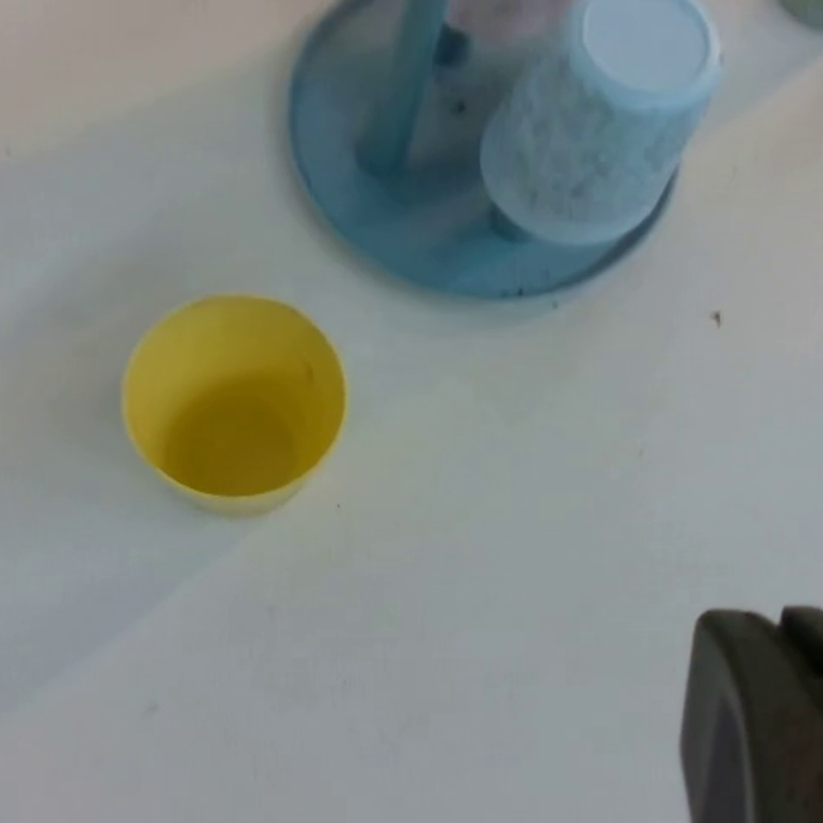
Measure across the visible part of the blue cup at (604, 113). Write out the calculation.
Physical size ≈ 6.7 cm
Endpoints: (533, 61), (677, 167)
Size in the image = √((677 - 533)² + (167 - 61)²) = 179 px
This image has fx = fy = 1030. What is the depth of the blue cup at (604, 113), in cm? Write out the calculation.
Distance from the camera = focal length × physical size / size in the image = 1030 × 6.7 / 179 = 38.6 cm
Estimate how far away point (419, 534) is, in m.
0.44
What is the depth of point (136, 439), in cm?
36.5
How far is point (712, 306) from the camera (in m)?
0.49
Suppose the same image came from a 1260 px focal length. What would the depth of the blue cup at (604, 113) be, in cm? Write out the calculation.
Distance from the camera = focal length × physical size / size in the image = 1260 × 6.7 / 179 = 47.2 cm
